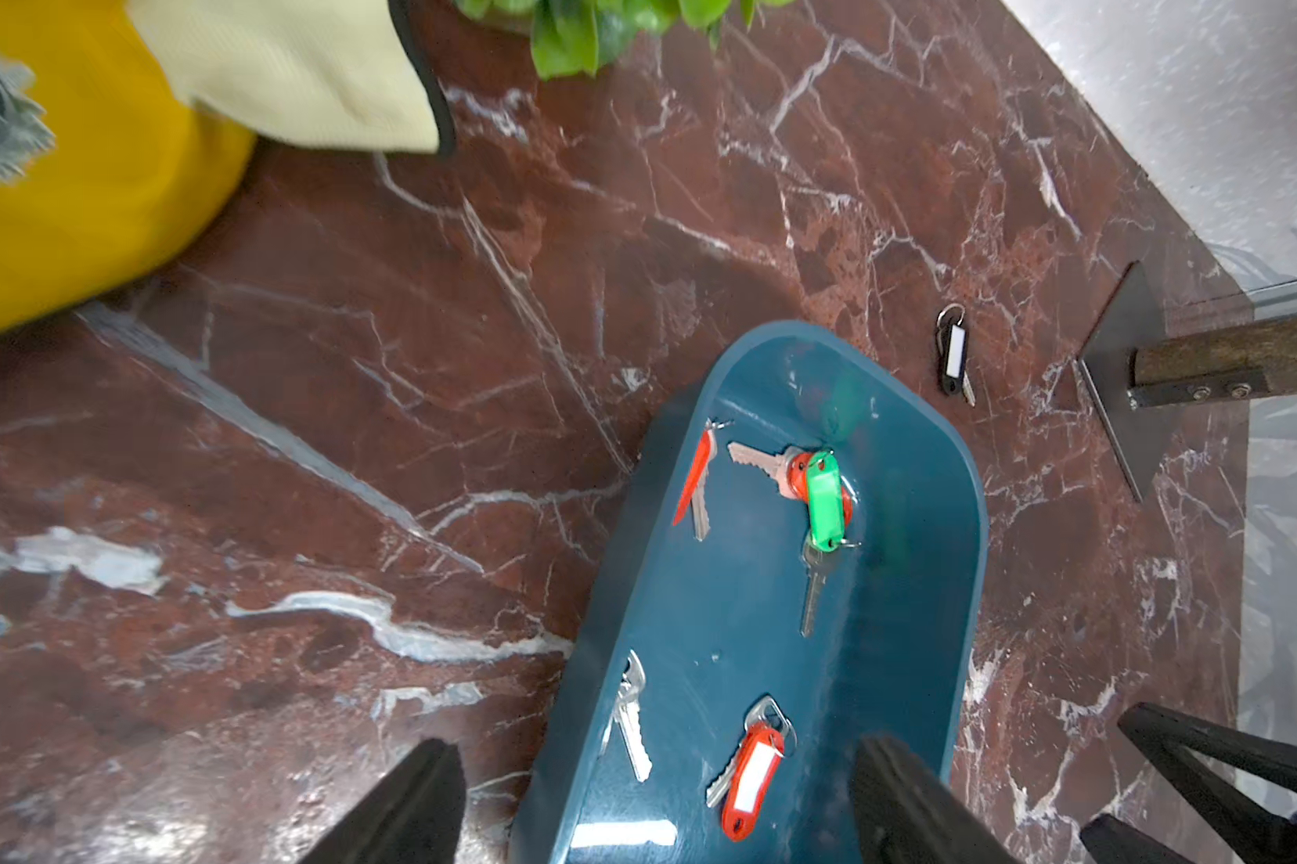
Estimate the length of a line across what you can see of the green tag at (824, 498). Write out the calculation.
Actual size ≈ 4.9 cm
Edge pixels: (821, 451), (829, 551)
Size in pixels = sqrt((829 - 821)^2 + (551 - 451)^2) = 100 px
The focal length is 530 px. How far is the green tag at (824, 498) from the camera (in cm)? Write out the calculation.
Depth = focal length * actual size / size in pixels = 530 * 4.9 / 100 = 26.0 cm
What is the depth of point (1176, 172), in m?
0.52
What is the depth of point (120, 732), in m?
0.15
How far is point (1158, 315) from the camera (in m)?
0.48
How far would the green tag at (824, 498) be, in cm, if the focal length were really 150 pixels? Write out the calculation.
Depth = focal length * actual size / size in pixels = 150 * 4.9 / 100 = 7.3 cm
